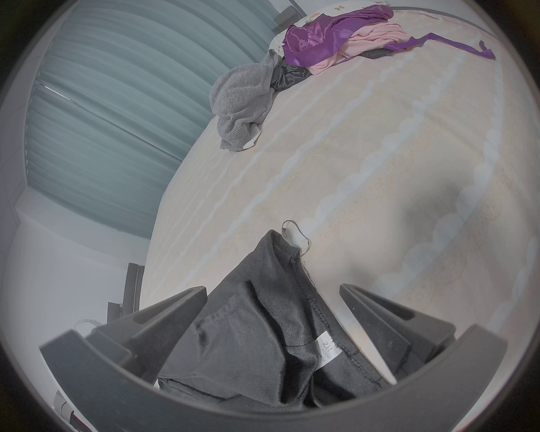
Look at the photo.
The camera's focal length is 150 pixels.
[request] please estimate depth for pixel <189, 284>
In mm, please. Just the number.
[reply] 240
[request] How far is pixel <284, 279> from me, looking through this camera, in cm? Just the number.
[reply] 10.6
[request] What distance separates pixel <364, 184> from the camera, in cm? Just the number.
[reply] 10.4
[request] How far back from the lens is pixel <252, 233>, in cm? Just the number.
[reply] 17.1
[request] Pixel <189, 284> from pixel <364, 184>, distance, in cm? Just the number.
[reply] 30.7
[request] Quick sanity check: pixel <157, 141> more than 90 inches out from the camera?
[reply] No
